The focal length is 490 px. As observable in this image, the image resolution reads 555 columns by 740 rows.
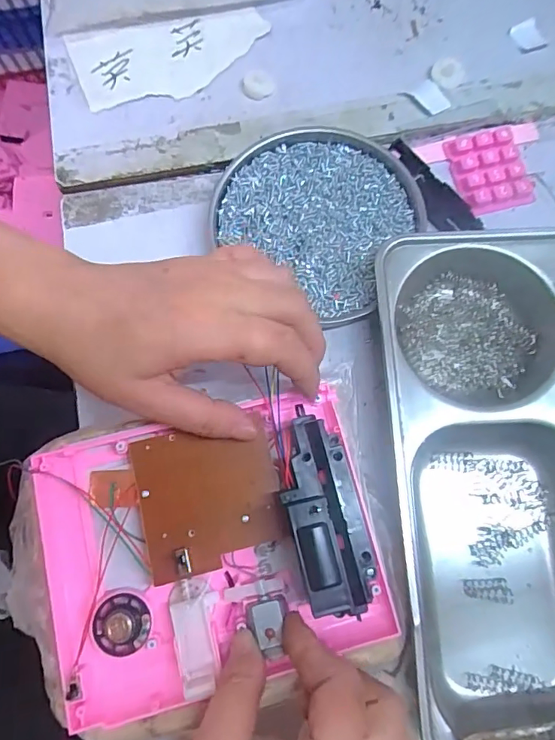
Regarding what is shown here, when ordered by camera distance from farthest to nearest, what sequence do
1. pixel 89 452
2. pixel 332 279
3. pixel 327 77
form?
pixel 327 77 > pixel 332 279 > pixel 89 452

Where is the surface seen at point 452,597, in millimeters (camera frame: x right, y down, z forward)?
(99, 129, 278)

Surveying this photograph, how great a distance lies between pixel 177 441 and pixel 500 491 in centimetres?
19.2

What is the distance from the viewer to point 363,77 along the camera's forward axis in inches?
13.99

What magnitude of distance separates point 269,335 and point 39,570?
0.552ft

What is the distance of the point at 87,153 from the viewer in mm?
346

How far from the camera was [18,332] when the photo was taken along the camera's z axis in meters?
0.24

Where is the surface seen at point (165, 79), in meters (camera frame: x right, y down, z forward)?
(-0.082, -0.214, 0.361)

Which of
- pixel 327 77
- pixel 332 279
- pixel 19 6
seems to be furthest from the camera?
pixel 19 6

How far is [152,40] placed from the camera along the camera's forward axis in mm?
370

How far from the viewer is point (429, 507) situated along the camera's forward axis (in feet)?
0.95

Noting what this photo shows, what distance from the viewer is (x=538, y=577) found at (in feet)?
0.93

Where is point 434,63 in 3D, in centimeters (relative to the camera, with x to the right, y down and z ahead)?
(11.5, -22.5, 36.0)

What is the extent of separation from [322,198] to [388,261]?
0.243 ft

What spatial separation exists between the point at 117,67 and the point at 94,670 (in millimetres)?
392

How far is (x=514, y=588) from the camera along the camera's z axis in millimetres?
281

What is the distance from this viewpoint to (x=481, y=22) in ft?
1.22

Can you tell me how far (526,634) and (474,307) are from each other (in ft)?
0.63

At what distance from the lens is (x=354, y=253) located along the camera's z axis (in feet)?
1.06

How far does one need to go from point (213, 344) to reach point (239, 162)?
16.3 centimetres

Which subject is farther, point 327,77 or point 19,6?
point 19,6

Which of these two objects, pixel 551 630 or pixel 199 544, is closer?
pixel 199 544

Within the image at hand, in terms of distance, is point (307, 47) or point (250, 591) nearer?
point (250, 591)
